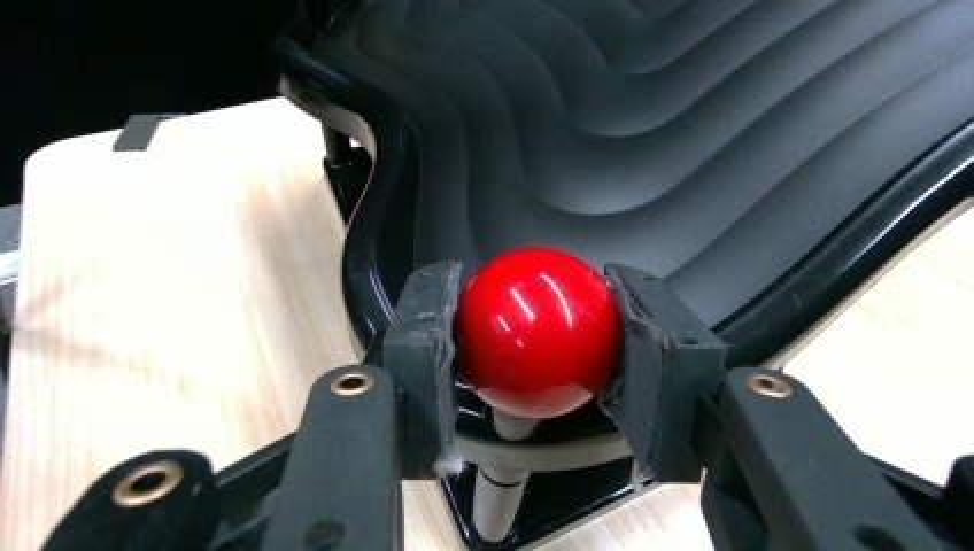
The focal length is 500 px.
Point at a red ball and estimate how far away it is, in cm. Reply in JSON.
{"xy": [538, 324], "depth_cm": 8.1}
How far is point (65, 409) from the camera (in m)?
0.22
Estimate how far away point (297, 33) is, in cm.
25.8
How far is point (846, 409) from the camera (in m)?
0.24
